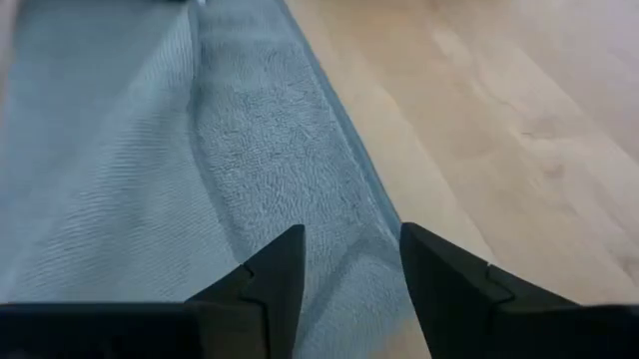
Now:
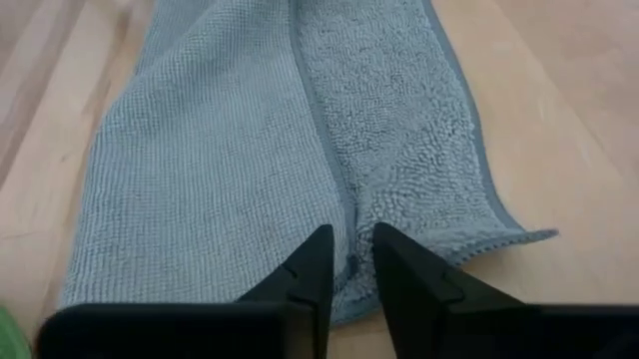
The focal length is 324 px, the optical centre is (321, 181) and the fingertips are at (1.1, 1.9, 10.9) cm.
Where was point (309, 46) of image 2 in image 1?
[213, 154]
